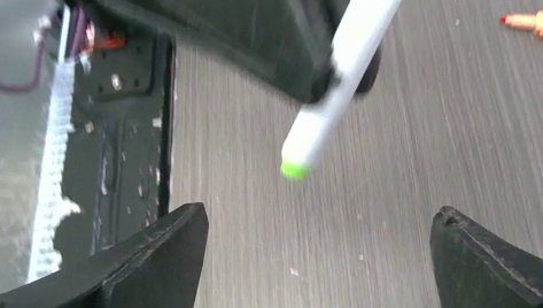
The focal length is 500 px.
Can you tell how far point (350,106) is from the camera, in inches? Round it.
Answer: ~18 inches
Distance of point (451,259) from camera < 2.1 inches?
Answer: no
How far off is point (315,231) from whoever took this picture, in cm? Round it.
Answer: ~43 centimetres
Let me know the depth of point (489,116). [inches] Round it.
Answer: ~17 inches
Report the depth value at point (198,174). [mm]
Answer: ~478 millimetres
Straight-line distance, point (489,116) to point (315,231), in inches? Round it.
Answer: ~7 inches
